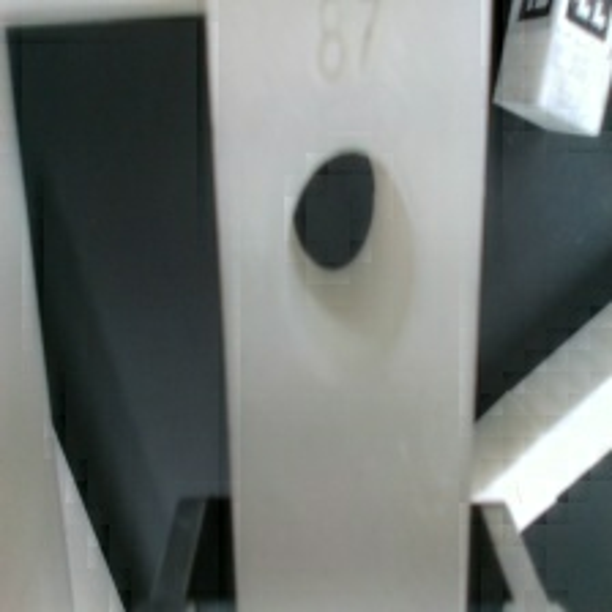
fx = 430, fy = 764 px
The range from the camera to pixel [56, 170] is 185 millimeters.
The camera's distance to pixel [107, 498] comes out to 208 millimeters.
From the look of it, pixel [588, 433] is 196 millimeters from the camera.
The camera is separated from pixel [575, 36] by 169 millimeters.
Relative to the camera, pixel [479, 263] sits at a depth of 211 millimeters.
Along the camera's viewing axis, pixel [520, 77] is 183 millimeters out.
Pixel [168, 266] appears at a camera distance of 195 millimeters.
